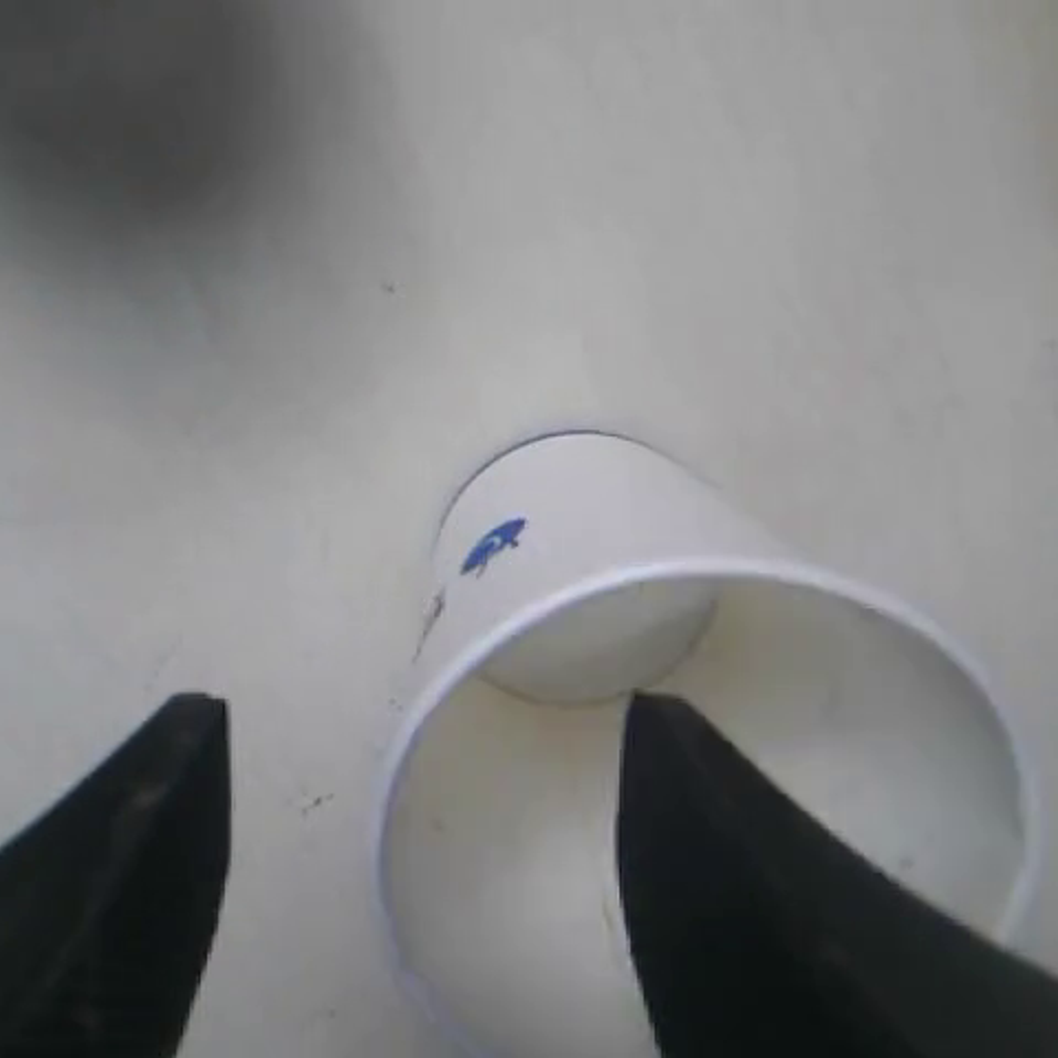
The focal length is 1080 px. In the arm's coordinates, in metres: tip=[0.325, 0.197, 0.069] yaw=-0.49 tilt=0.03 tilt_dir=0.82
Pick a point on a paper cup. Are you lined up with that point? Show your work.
Paper cup: pixel (609, 519)
Going straight down, the gripper lands at: (426, 518)
Gap right in the picture ≈ 0.021 m
Gap up in the picture ≈ 0.022 m
Picture right, in the arm's axes = (cos(yaw), sin(yaw)) = (cos(-0.49), sin(-0.49)) = (0.882, -0.471)
Picture up, in the arm's axes = (-sin(yaw), cos(yaw)) = (0.471, 0.882)
Move = gap right * picture right + gap up * picture up = 0.021 * (0.882, -0.471) + 0.022 * (0.471, 0.882) = (0.029, 0.010) m
Target = tip + move = (0.325, 0.197) + (0.029, 0.010) = (0.354, 0.207) m
Distance to move = sqrt(0.029^2 + 0.010^2) = 0.031 m
Lined up (within 0.02 m)? 0.031 >= 0.02, so no
